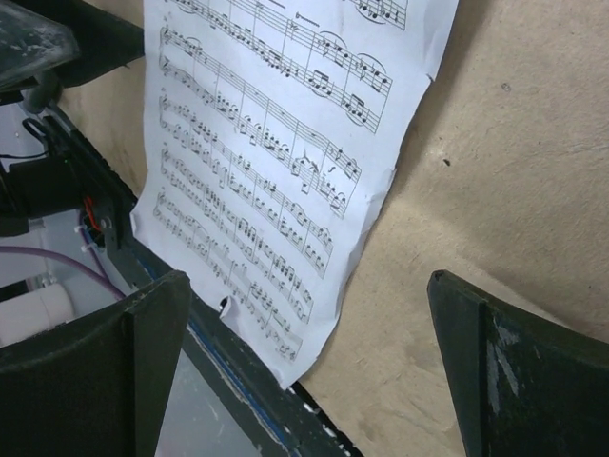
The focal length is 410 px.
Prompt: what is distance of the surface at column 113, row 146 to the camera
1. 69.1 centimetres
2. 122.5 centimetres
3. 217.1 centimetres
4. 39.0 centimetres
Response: 4

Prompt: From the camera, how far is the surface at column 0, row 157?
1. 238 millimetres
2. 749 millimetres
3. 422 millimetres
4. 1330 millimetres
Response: 3

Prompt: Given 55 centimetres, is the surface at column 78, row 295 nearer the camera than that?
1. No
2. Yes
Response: 1

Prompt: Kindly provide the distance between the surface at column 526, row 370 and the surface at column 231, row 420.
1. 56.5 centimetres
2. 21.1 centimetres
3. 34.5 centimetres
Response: 3

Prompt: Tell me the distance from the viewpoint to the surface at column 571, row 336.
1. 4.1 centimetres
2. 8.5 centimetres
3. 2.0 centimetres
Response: 2

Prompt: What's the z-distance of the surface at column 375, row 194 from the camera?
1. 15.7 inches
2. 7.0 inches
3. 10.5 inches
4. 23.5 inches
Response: 2

